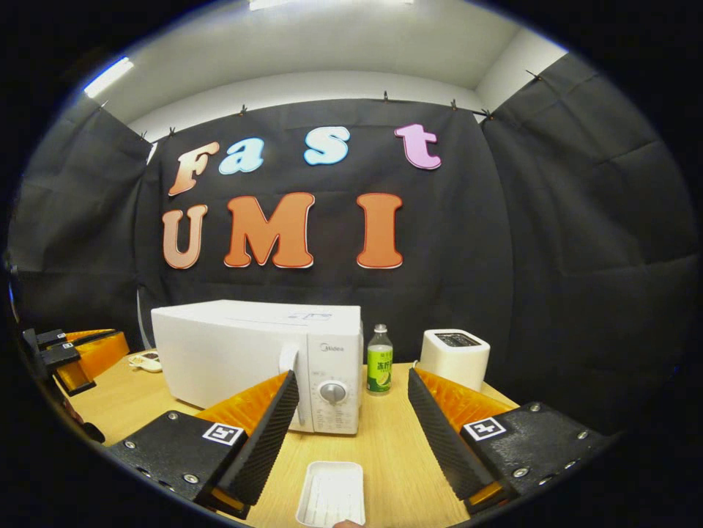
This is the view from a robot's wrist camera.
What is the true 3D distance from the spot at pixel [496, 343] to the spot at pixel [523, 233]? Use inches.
20
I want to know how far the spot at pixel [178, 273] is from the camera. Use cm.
80
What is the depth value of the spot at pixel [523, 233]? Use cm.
73
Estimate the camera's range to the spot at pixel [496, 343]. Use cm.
74
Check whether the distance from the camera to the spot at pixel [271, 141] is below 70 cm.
No.
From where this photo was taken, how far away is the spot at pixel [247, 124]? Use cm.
87
